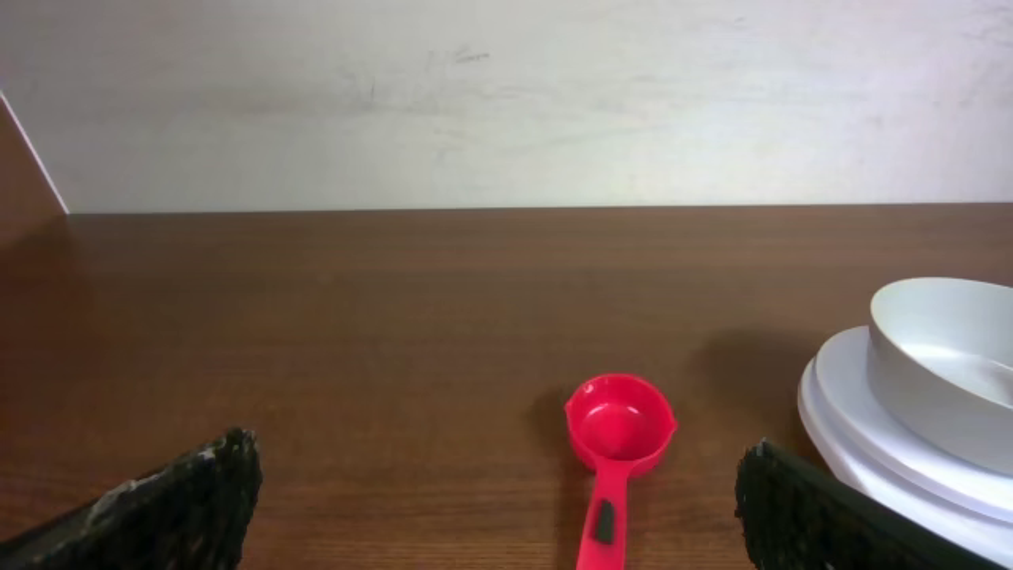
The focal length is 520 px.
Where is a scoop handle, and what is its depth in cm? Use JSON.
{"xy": [603, 539], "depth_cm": 23.5}
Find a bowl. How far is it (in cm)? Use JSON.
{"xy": [940, 331], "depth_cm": 30.5}
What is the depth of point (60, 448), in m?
0.307
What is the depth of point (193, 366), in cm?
37.2
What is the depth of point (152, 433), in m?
0.317
